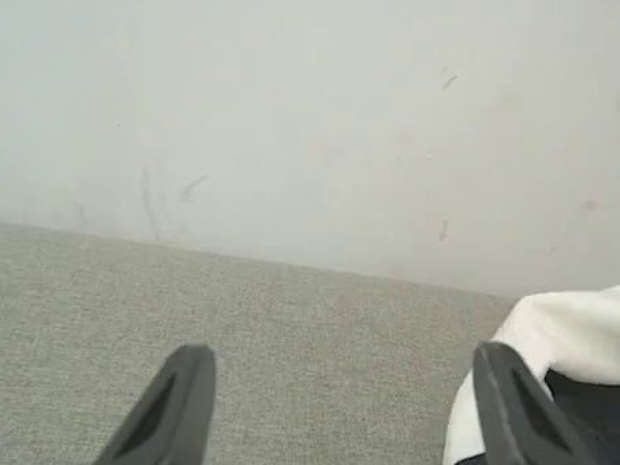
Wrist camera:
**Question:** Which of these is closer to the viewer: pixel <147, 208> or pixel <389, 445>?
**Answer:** pixel <389, 445>

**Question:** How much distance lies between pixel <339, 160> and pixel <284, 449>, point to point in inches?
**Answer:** 13.2 inches

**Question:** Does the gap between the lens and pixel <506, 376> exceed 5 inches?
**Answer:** no

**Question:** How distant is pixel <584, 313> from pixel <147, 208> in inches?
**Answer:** 16.3 inches

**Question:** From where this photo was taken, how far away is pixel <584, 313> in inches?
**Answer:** 10.9 inches

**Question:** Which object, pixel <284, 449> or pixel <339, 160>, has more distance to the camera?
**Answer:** pixel <339, 160>

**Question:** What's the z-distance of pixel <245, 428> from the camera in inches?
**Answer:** 11.1 inches

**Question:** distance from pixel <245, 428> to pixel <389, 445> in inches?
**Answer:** 2.5 inches

